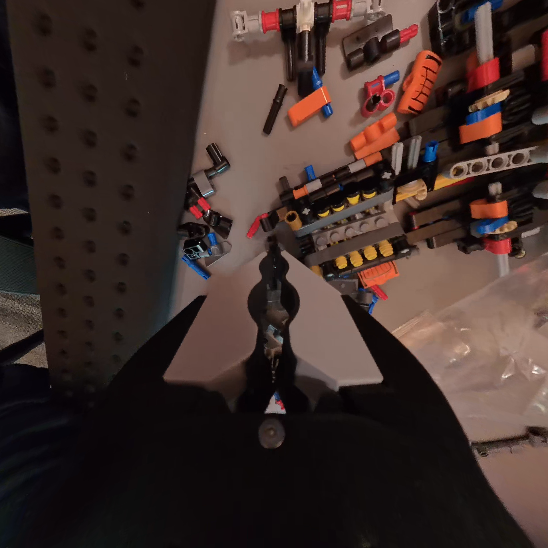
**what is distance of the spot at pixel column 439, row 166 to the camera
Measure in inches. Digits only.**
4.9

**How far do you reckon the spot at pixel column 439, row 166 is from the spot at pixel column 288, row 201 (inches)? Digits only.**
3.2

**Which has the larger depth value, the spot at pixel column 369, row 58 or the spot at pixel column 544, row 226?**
spot at pixel column 544, row 226

